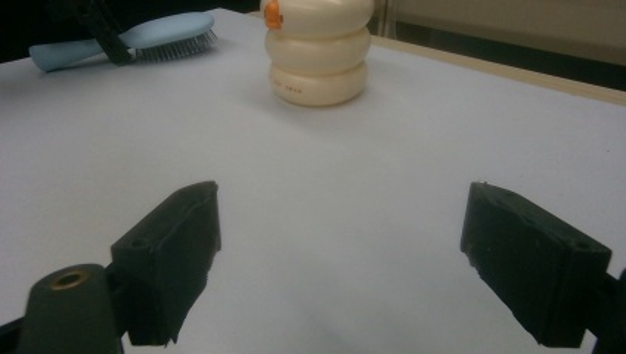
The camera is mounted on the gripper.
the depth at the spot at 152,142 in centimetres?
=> The spot at 152,142 sits about 28.0 cm away.
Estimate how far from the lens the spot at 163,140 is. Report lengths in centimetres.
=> That's 28.2 cm.
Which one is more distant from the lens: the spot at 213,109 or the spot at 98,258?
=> My answer is the spot at 213,109.
